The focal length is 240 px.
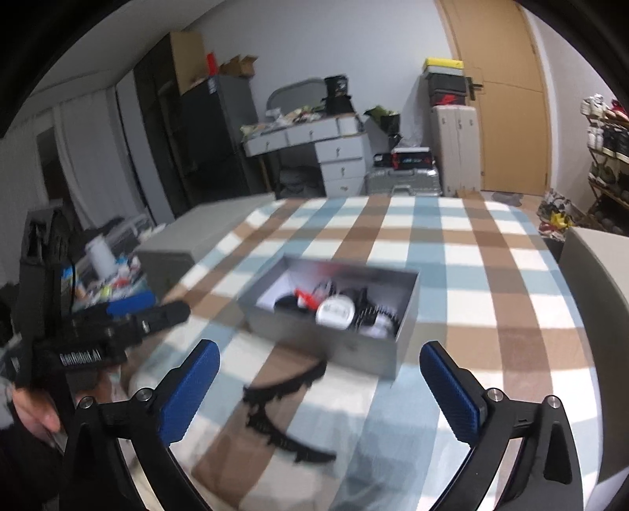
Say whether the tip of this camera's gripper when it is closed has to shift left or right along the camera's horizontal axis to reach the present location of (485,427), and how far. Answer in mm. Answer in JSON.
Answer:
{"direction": "right", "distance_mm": 49}

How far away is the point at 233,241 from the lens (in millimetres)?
558

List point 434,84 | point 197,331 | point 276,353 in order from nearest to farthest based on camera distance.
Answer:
point 276,353
point 197,331
point 434,84

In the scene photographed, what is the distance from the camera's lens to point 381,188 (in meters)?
1.406

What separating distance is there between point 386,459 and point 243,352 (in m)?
0.203

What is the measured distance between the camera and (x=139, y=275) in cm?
78.2

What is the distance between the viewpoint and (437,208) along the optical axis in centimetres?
51.6

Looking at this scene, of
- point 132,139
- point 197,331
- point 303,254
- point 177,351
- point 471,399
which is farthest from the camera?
point 132,139

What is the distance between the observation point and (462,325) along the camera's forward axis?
0.239 m

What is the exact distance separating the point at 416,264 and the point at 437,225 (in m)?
0.153

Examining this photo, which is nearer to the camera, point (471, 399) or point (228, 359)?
point (471, 399)

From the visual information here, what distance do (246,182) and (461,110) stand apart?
1772 millimetres

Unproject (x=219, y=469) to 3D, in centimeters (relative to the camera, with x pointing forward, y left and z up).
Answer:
(15.2, 9.3, -18.0)

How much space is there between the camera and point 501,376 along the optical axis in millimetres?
172

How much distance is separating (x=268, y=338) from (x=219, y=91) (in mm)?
2137

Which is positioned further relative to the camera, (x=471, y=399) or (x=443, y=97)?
(x=443, y=97)

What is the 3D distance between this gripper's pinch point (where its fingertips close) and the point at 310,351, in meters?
0.125

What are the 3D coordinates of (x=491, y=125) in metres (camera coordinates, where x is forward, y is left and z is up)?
(1.372, -1.439, 1.242)

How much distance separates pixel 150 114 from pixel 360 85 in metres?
2.275

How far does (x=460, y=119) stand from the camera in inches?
43.91

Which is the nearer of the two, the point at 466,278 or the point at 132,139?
the point at 466,278

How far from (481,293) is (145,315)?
0.358m

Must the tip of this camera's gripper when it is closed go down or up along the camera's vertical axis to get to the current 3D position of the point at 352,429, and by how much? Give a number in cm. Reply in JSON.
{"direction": "down", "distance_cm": 9.8}

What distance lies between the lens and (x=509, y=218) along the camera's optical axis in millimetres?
416

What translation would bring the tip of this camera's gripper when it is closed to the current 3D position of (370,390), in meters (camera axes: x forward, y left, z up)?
(0.077, -0.045, -0.075)

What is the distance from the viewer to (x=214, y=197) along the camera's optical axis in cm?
216.6

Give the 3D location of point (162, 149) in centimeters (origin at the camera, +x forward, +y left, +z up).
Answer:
(202.6, 176.9, 137.2)
